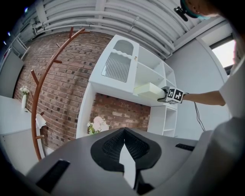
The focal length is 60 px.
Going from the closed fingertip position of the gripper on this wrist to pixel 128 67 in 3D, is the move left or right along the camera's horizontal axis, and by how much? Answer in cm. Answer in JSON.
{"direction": "right", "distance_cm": 3.4}

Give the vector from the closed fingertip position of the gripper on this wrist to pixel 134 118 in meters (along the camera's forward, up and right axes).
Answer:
(0.606, -0.206, 0.135)

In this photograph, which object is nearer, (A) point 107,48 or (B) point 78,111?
(A) point 107,48

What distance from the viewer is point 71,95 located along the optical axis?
0.526 m

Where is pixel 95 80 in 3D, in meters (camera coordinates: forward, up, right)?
(0.325, 0.106, -0.167)

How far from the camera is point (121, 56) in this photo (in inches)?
16.45

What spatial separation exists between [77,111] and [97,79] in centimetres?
47.0

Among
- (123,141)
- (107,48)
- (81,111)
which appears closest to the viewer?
(123,141)

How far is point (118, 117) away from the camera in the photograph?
653 mm

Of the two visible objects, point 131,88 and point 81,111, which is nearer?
point 81,111

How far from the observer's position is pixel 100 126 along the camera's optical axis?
33.4cm

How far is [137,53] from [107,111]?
0.668m

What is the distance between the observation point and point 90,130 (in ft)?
1.087

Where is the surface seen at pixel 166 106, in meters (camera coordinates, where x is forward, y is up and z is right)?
(0.517, -0.086, 0.449)

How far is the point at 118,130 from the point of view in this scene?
96mm

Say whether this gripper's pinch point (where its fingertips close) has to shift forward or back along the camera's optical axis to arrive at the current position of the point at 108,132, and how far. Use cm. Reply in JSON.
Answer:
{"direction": "back", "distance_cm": 2.3}

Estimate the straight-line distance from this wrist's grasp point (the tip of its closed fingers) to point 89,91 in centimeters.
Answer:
33.7

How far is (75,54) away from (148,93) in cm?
106.1

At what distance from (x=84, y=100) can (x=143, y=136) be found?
1.135 ft

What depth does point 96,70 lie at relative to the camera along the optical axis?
0.335 meters

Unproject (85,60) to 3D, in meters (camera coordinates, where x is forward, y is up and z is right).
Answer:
(0.619, 0.511, -0.512)

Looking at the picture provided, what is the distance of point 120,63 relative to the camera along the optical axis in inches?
15.96

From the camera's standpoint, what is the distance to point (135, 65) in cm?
43.6

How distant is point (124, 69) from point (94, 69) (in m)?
0.213

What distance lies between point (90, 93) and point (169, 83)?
876mm

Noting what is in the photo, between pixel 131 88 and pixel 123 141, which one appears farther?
pixel 131 88

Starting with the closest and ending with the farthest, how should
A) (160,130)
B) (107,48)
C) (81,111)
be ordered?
(81,111)
(107,48)
(160,130)
